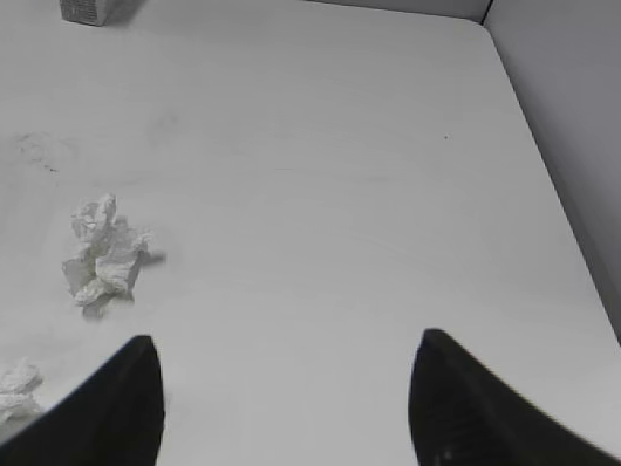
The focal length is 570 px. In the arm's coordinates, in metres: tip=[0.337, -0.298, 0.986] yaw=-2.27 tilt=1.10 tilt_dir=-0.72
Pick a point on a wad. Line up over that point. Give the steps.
Wad: pixel (102, 251)
Spot straight below the gripper: below the image
Gap right in the image ~ -0.108 m
Gap up in the image ~ 0.182 m
Image right, in the arm's axes = (cos(yaw), sin(yaw)) = (cos(-2.27), sin(-2.27)) = (-0.644, -0.765)
Image up, in the arm's axes = (-sin(yaw), cos(yaw)) = (0.765, -0.644)
Move = gap right * image right + gap up * image up = -0.108 * (-0.644, -0.765) + 0.182 * (0.765, -0.644) = (0.209, -0.035) m
Goal = tip + move = (0.337, -0.298) + (0.209, -0.035) = (0.546, -0.333) m
Length of the move = sqrt(0.209**2 + (-0.035)**2) = 0.212 m
Already lined up (within 0.02 m)? 0.212 >= 0.02, so no
